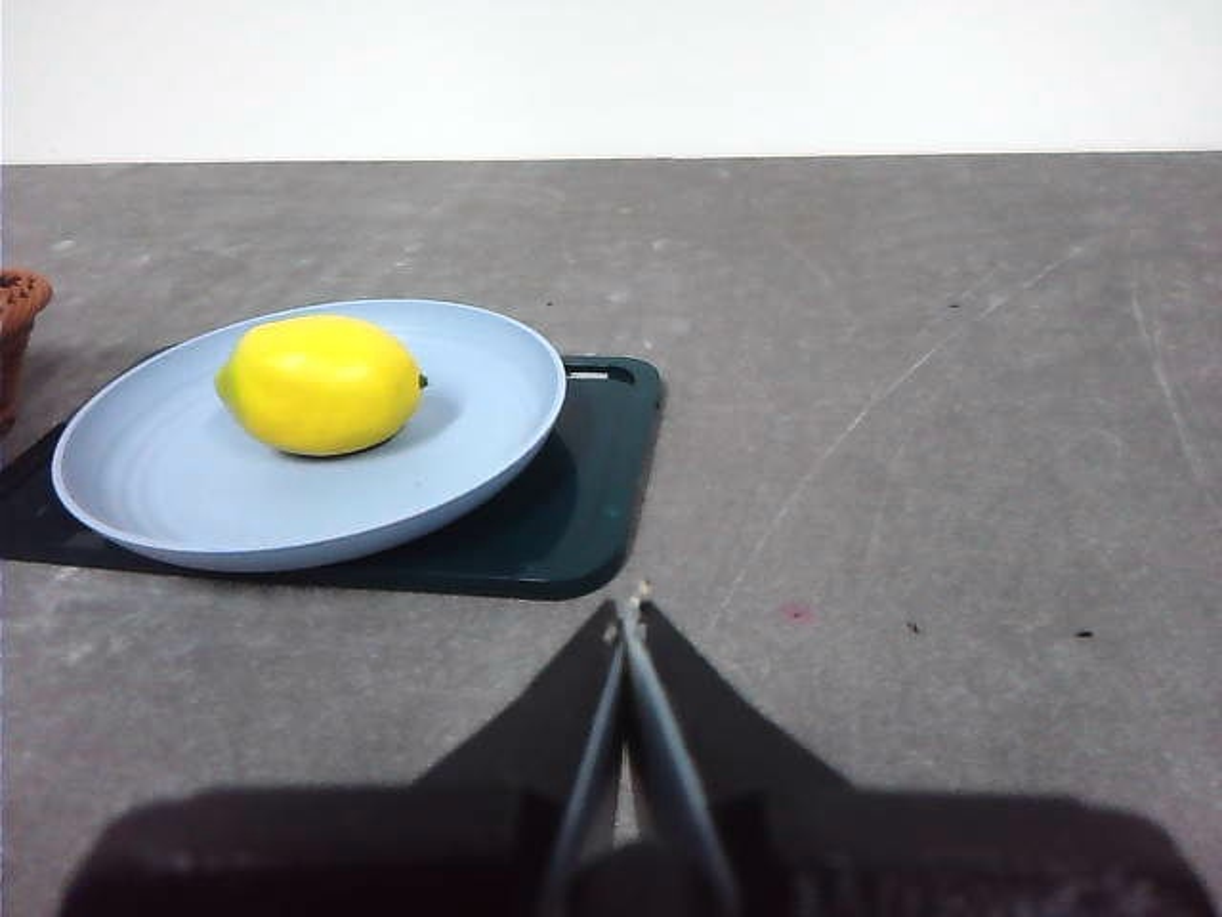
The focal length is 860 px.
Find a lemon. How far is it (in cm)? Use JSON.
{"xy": [321, 386], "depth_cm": 33.0}
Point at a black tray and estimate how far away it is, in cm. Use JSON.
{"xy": [573, 497], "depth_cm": 33.8}
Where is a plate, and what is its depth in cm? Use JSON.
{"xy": [480, 411], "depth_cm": 37.8}
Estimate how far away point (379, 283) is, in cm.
53.3
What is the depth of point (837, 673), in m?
0.267
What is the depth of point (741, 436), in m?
0.376
